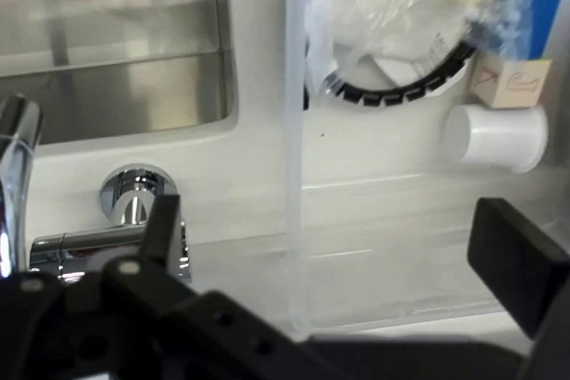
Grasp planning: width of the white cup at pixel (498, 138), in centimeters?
3.7

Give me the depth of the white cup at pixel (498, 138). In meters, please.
0.352

